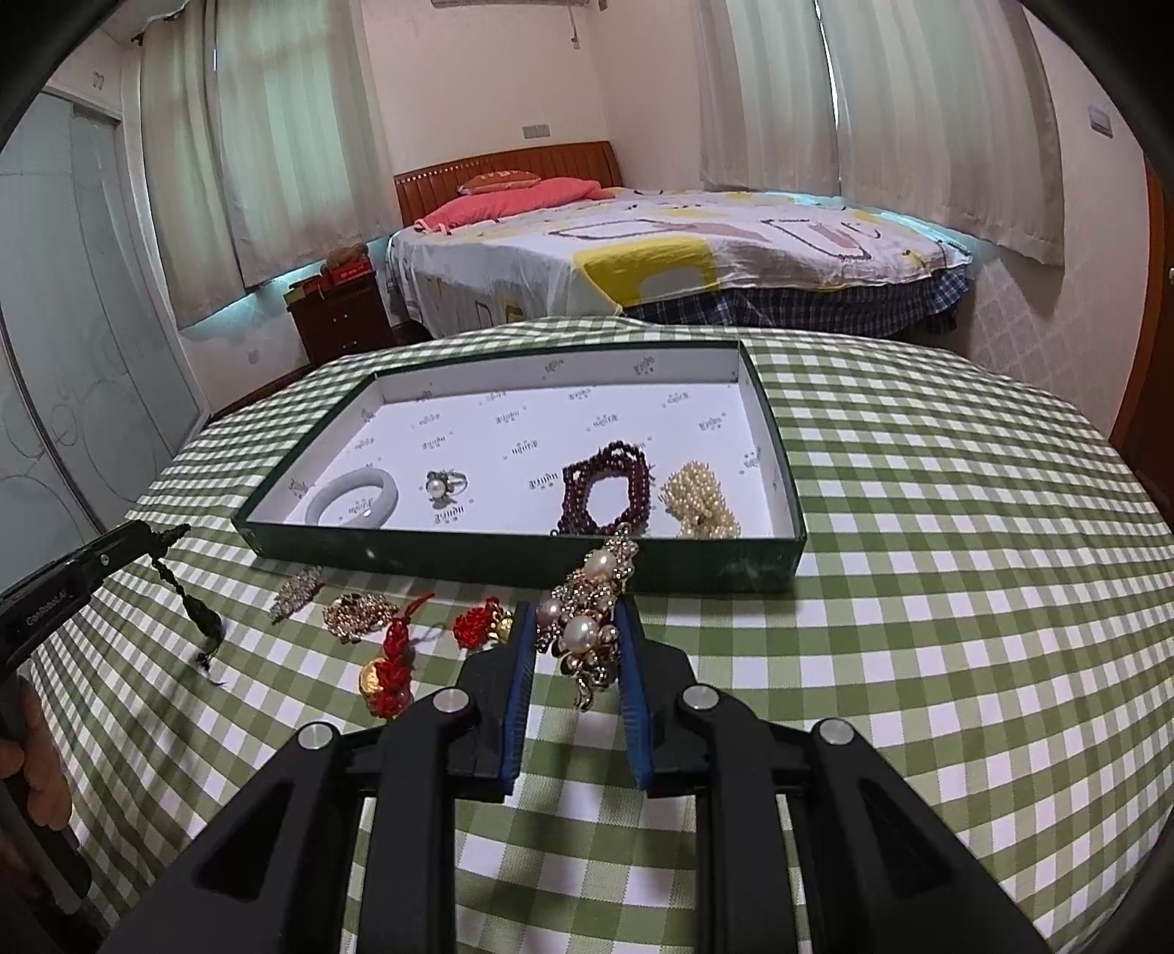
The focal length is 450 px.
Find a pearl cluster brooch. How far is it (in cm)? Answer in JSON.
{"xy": [690, 494], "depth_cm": 21.1}
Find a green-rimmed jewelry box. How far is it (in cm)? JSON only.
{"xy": [507, 419], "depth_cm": 32.7}
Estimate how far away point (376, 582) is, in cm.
22.3
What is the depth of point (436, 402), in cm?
37.3
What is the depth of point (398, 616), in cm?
20.4
